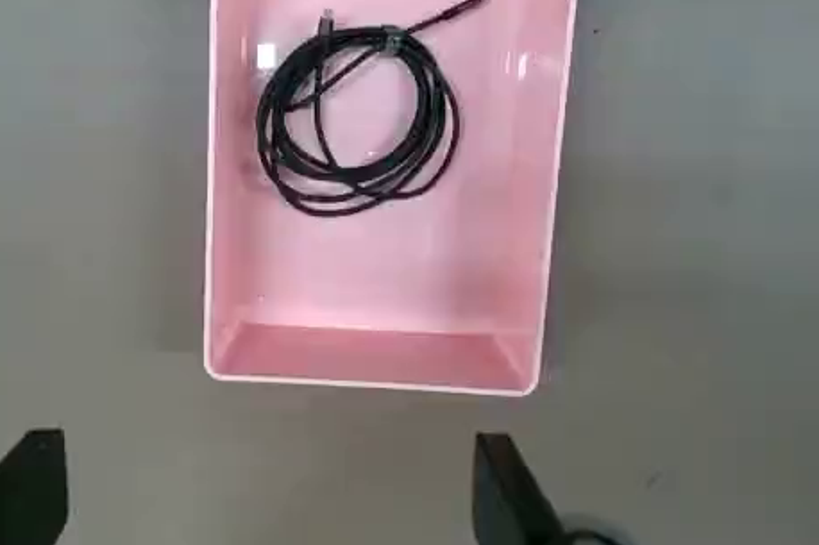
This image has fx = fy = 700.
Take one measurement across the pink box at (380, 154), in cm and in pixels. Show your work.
Physical span ≈ 24.4 cm
Endpoints: (208, 148), (558, 162)
Span in pixels = sqrt((558 - 208)^2 + (162 - 148)^2) = 350 px
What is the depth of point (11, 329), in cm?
61.1
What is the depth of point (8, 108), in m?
0.578
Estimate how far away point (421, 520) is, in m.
0.627
